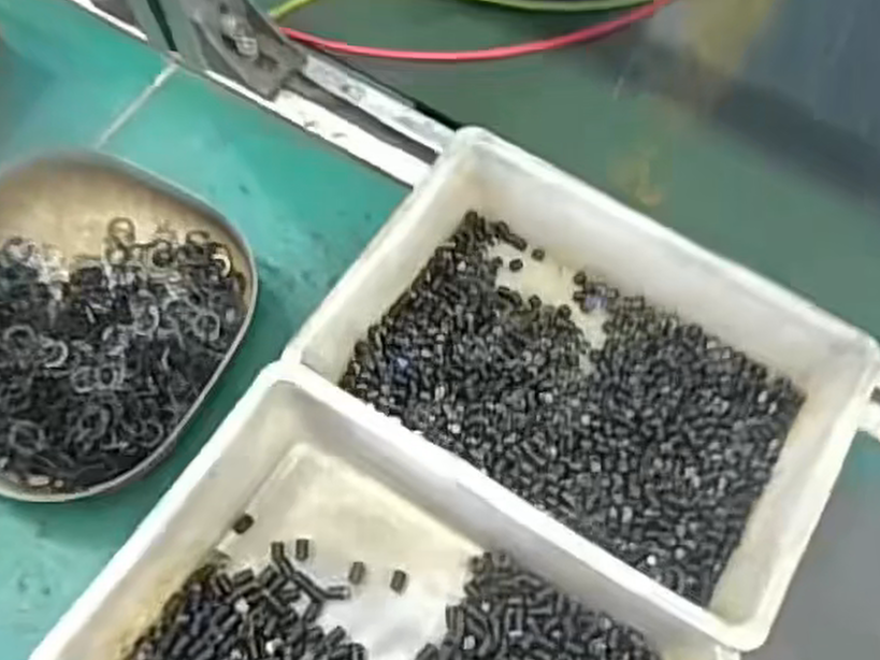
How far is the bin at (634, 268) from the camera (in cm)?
36.0
